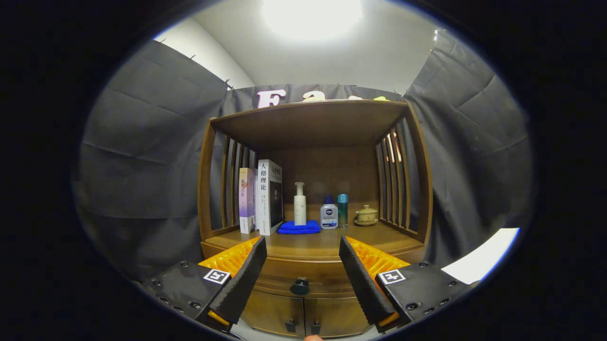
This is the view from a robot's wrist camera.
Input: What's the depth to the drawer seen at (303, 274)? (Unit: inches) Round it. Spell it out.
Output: eleven inches
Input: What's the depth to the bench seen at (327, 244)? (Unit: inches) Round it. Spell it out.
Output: fourteen inches
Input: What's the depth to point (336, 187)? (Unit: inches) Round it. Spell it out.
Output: twenty-five inches
